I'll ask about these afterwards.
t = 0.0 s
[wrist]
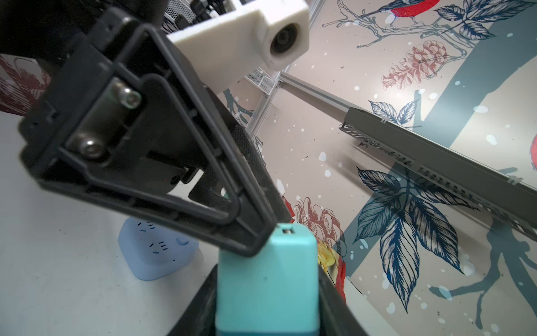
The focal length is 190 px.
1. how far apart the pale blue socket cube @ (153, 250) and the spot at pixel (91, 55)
26.8 cm.
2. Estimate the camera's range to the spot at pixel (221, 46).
11.1 cm.
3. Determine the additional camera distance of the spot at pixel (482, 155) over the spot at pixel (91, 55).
38.9 cm.
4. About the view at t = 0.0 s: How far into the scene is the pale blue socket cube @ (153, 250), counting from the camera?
27.1 cm.
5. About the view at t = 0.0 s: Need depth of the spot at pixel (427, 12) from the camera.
57.1 cm.
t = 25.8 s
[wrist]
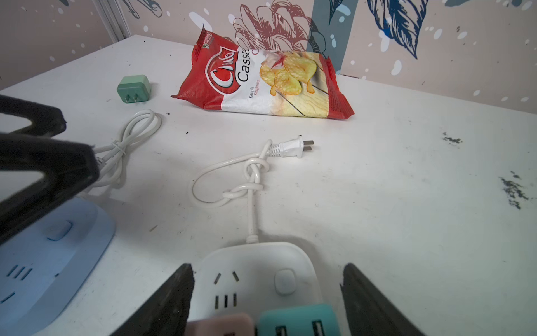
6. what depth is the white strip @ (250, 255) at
15.4 cm.
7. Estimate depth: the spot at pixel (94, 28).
51.2 cm.
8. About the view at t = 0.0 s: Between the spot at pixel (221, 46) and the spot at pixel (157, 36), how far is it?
5.3 cm.
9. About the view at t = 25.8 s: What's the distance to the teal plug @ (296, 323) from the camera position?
9.3 cm.
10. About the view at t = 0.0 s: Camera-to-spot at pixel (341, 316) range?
6.3 cm.
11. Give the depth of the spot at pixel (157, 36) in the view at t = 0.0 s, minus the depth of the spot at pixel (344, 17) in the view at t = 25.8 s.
-32.0 cm.
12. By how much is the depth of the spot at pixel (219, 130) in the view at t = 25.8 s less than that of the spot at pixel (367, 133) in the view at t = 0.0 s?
18.1 cm.
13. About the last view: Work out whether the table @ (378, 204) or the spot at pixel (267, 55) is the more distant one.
The spot at pixel (267, 55).
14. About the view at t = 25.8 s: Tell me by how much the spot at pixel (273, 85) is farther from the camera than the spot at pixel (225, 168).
5.9 cm.
